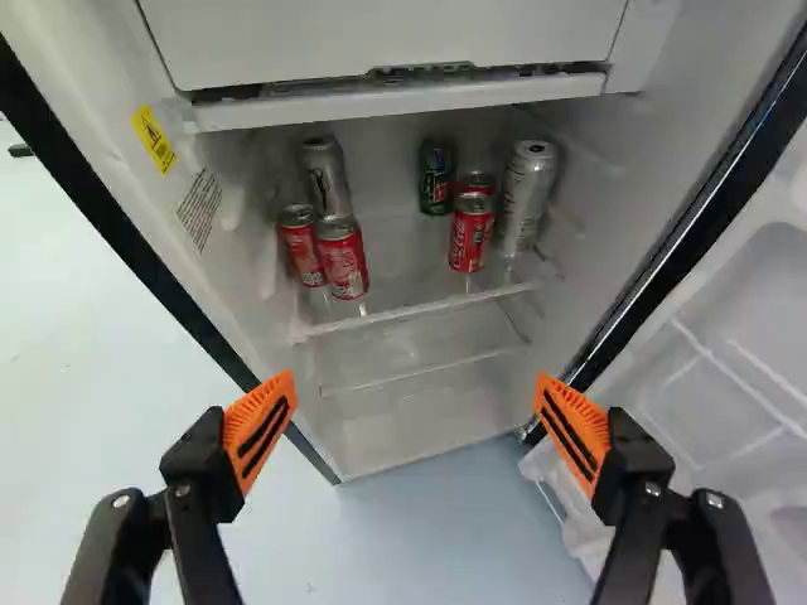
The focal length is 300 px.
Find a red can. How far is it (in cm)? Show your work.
Pixel: (472, 226)
Edges: (466, 271), (477, 192)
Span in the image = √((477 - 466)² + (271 - 192)²) = 80 px
Actual span ≈ 11.0 cm
Distance = focal length × actual span / span in the image = 300 × 11.0 / 80 = 41.2 cm
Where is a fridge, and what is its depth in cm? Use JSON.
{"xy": [618, 322], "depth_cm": 36.2}
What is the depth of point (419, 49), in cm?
21.0
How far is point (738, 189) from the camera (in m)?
0.219
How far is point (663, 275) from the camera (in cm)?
29.6
